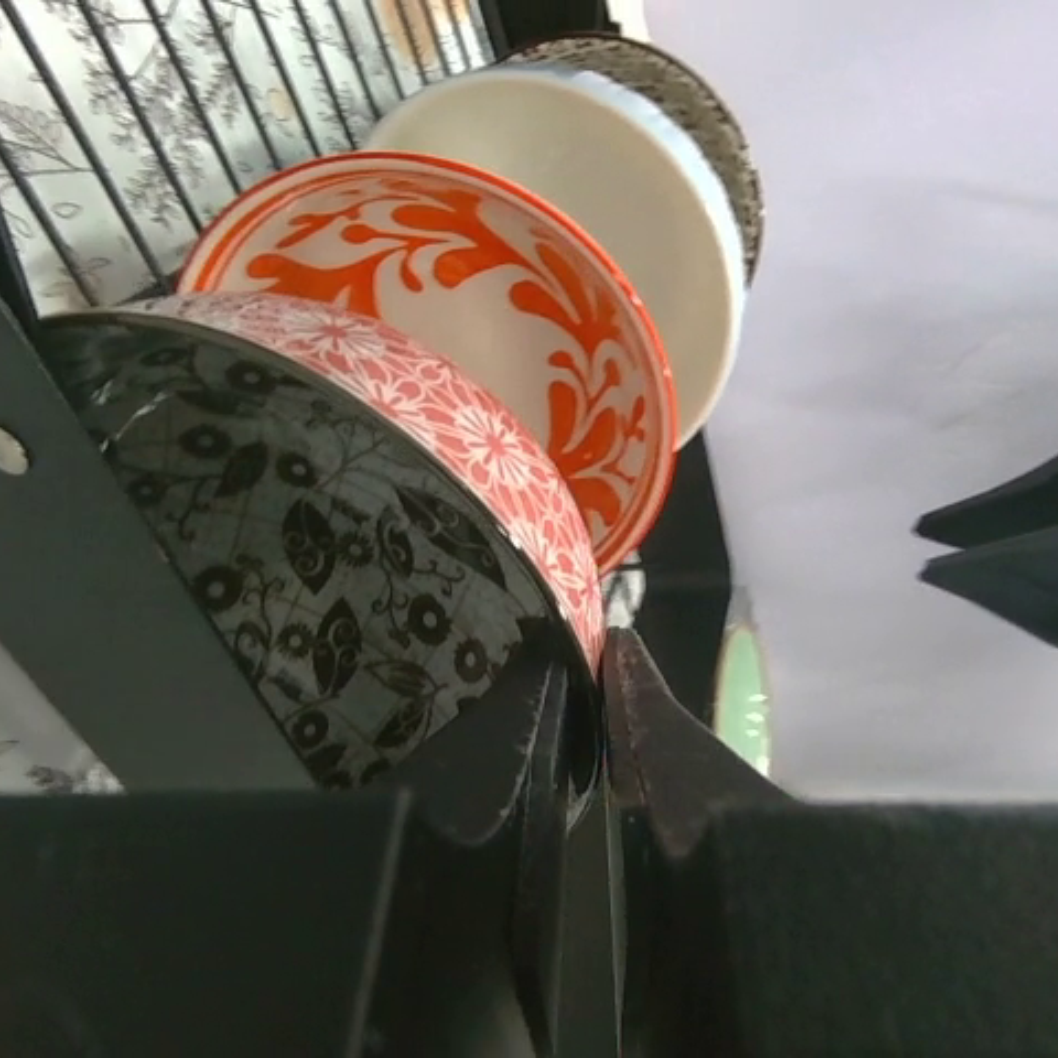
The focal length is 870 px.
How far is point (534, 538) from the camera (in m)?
0.12
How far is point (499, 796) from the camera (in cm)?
7.6
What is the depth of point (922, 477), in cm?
66.3
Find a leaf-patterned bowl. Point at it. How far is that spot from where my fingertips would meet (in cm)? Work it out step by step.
Where the fingertips would meet: pixel (585, 641), depth: about 14.9 cm
Leaf-patterned bowl: pixel (437, 247), depth: about 20.9 cm
Forward = object depth - fingertip depth = 20.9 - 14.9 = 6.0 cm
Right of the fingertips: about -3.6 cm
Down from the fingertips: about -8.8 cm
Total distance = sqrt(forward^2 + right^2 + down^2) = sqrt(6.0^2 + (-3.6)^2 + (-8.8)^2) = 11.2 cm
